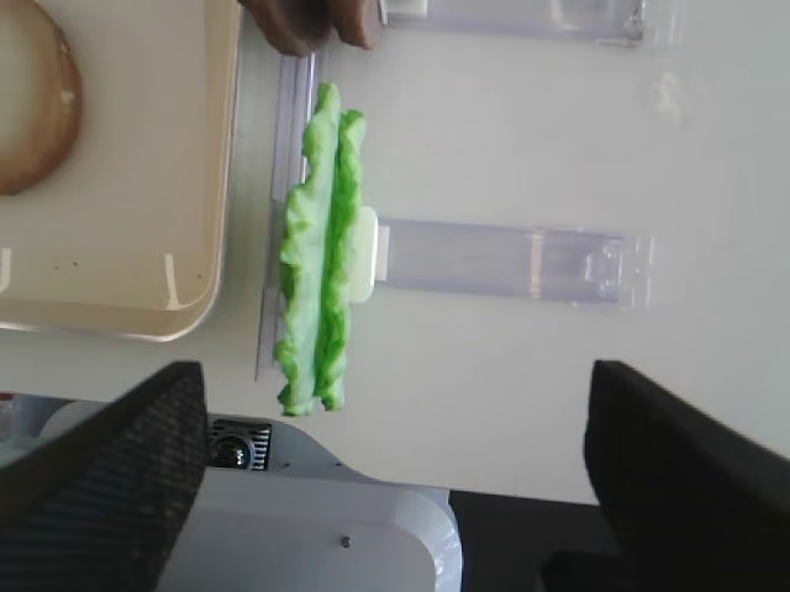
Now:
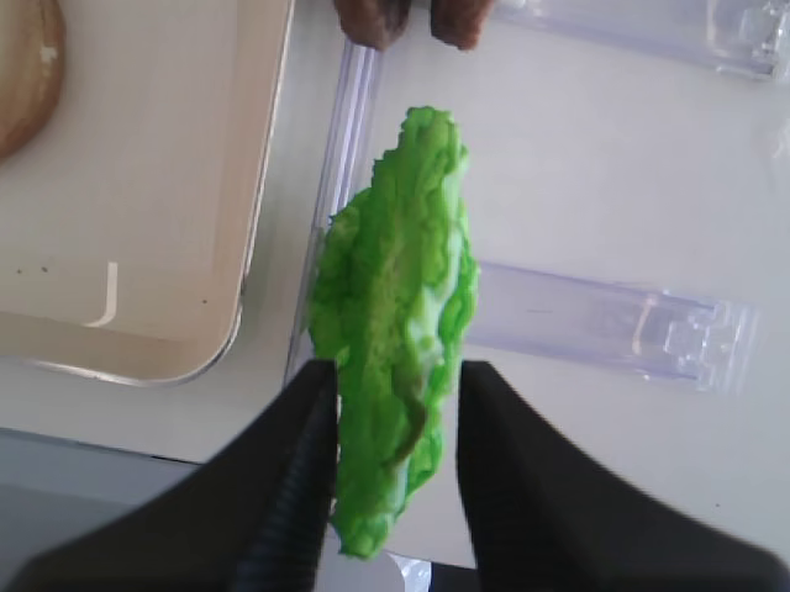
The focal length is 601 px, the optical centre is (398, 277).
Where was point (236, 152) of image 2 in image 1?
[213, 155]
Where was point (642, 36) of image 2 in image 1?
[527, 23]
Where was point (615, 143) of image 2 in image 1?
[517, 112]
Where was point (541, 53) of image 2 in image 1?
[446, 48]
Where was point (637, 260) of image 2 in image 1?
[551, 206]
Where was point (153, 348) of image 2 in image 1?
[163, 316]
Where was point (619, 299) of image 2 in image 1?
[540, 240]
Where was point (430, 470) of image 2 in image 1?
[338, 341]
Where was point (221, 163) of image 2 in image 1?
[203, 165]
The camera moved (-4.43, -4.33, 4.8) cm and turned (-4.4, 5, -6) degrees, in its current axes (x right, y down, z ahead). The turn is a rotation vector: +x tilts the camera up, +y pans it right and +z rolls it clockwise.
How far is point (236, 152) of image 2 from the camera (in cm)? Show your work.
Same point in image 1: (213, 155)
Lens distortion: small
With the camera's turn undone = (213, 155) rotated by (4.4, -5, 6) degrees = (167, 79)
Shift in y = 79 − 152 = -73 px
Pixels from centre = 79 − 277 = -198 px
Depth = (focal length × move down − pixels from centre × move ahead) ÷ shift = (601 × (-4.33) − (-198) × 4.8) ÷ (-73) = (-2602.33 − (-950.4)) ÷ (-73) = -1651.93 ÷ (-73) = 22.6 cm
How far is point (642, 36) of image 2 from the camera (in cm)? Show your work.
Same point in image 1: (527, 23)
Lens distortion: small
With the camera's turn undone = (527, 23) rotated by (4.4, -5, 6) degrees = (505, -16)
Shift in x = 505 − 642 = -137 px
Pixels from centre = 505 − 398 = 107 px
Depth = (focal length × move right − pixels from centre × move ahead) ÷ shift = (601 × (-4.43) − 107 × 4.8) ÷ (-137) = (-2662.43 − 513.6) ÷ (-137) = -3176.03 ÷ (-137) = 23.2 cm
